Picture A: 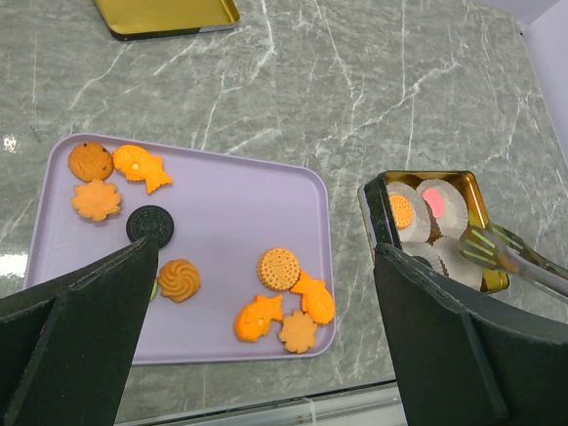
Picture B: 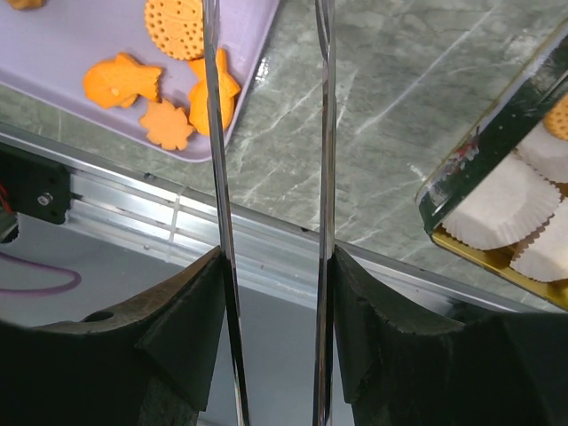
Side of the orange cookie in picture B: left.
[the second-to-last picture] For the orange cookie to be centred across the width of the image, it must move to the right.
